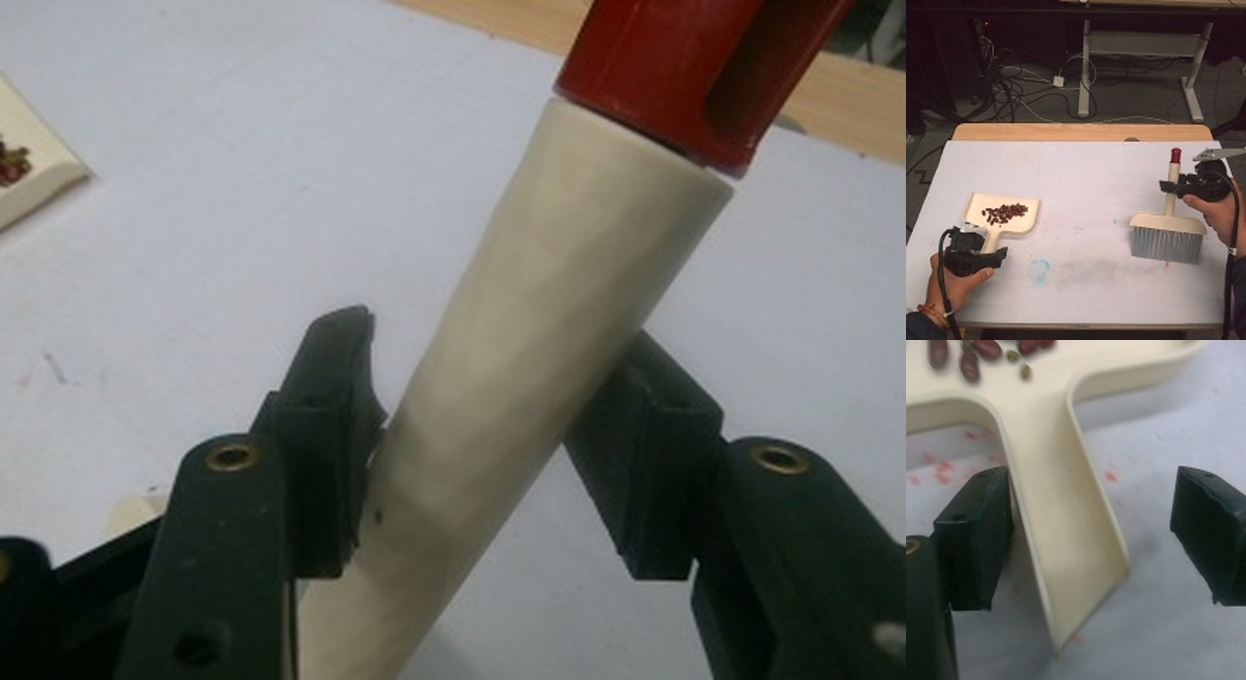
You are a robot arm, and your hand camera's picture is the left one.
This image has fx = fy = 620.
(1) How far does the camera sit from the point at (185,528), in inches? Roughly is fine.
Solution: 2
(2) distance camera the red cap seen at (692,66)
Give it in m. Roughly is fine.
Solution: 0.07
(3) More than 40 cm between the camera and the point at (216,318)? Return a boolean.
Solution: False
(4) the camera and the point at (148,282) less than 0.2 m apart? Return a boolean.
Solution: False
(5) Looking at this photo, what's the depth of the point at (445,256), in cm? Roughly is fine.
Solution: 26
